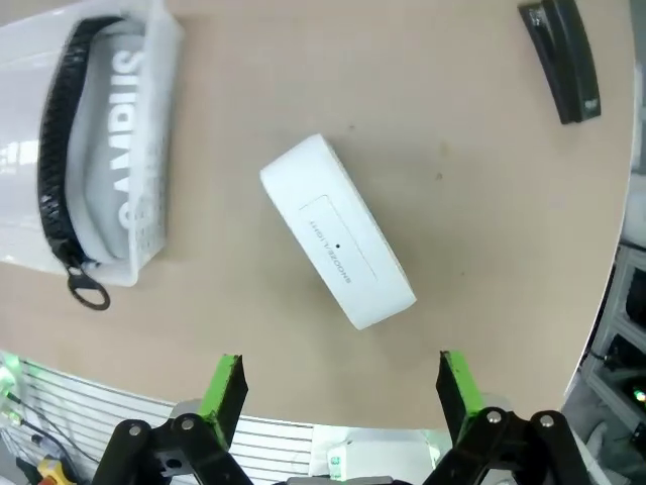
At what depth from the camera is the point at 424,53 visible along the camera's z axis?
26.3cm

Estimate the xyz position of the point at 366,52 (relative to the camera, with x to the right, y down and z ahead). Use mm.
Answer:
(35, -160, 264)

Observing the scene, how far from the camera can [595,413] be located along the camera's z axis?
132.3 cm

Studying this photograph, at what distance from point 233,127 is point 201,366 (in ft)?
0.76

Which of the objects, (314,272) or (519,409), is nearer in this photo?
(314,272)

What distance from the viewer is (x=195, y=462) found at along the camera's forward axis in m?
0.09

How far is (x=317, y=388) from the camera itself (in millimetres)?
348

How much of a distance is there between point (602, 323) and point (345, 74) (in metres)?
1.47

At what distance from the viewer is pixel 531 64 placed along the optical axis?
26.0cm

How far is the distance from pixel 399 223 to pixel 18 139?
40.9 cm

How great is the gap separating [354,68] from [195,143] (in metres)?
0.15

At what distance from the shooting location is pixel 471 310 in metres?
0.32

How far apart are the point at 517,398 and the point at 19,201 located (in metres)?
0.61

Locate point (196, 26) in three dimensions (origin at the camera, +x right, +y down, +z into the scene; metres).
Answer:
(-0.110, -0.191, 0.259)

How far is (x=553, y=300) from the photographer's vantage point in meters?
0.32

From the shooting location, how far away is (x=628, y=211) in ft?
3.62

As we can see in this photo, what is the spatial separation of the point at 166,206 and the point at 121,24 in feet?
0.52

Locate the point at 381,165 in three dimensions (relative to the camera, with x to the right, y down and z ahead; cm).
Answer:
(4.6, -6.9, 28.8)

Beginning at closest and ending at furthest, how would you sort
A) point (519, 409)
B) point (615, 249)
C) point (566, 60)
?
1. point (566, 60)
2. point (615, 249)
3. point (519, 409)

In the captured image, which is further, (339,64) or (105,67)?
(339,64)

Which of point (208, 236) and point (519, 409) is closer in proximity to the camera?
point (208, 236)

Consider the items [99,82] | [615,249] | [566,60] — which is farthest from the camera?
[615,249]

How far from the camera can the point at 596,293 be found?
318 mm
